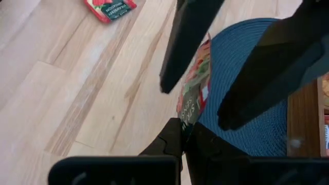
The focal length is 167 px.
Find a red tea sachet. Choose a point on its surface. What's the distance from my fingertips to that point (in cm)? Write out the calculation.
Where the fingertips would meet: pixel (181, 122), depth ≈ 10.9 cm
Red tea sachet: pixel (195, 88), depth ≈ 8.0 cm
Forward = object depth - fingertip depth = 8.0 - 10.9 = -2.9 cm
Right of the fingertips ≈ 0.4 cm
Down from the fingertips ≈ -2.1 cm
Total distance = sqrt(forward^2 + right^2 + down^2) = sqrt((-2.9)^2 + 0.4^2 + (-2.1)^2) = 3.6 cm
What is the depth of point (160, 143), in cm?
6.8
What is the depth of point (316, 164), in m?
0.035
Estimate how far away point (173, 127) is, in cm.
8.6
